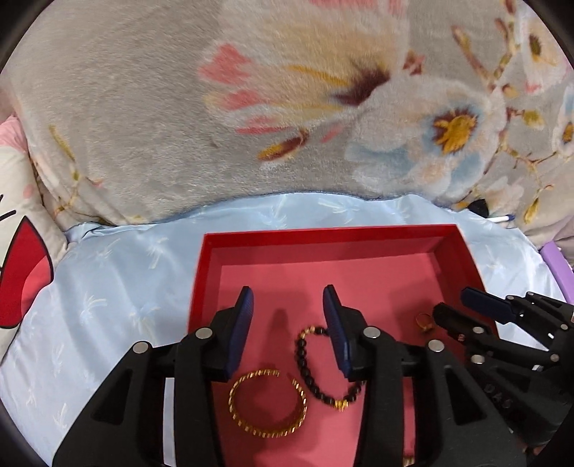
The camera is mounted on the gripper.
Prompt: Find a grey floral plush blanket and give the pixel. (Use "n/a" if it's out of view.)
Response: (251, 107)

Prompt: Estimate the camera's range to the red tray at (330, 235). [cm] Number only. (Use "n/a" if it's out of view.)
Response: 18.1

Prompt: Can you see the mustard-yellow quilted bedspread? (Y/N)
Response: N.

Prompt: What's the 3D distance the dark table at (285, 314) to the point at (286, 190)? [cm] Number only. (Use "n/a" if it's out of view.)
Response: n/a

